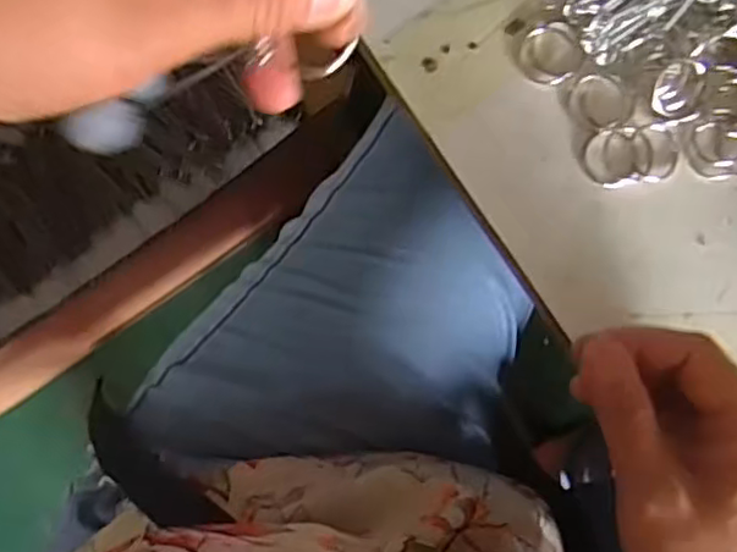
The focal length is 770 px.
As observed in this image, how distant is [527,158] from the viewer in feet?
1.094

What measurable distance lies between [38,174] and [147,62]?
69.2 cm

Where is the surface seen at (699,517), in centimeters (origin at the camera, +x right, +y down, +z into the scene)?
(11.0, 8.0, 25.7)

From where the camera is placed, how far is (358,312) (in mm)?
382

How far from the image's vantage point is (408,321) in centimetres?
38.8

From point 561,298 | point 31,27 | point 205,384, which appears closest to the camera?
point 31,27

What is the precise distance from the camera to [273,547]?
0.889 feet

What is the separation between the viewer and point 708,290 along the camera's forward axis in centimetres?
33.8

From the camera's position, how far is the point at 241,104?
0.779 m

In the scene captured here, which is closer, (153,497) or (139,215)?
(153,497)

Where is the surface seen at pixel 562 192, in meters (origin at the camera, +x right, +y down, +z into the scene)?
(0.084, -0.036, 0.334)

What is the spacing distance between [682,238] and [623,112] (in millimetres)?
61

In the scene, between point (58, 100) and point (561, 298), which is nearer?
point (58, 100)

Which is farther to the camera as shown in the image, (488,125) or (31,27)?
(488,125)

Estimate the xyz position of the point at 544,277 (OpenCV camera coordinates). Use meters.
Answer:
(0.075, 0.001, 0.330)

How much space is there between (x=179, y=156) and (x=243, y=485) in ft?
1.610

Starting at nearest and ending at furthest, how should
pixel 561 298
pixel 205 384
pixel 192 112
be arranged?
pixel 561 298
pixel 205 384
pixel 192 112

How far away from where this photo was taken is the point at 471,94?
33.4 cm

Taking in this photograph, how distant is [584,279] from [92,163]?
62.1 centimetres

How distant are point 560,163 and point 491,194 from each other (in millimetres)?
33

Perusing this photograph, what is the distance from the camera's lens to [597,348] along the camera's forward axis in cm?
28.6

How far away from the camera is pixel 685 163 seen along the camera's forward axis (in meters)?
0.339

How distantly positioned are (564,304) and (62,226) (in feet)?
2.095
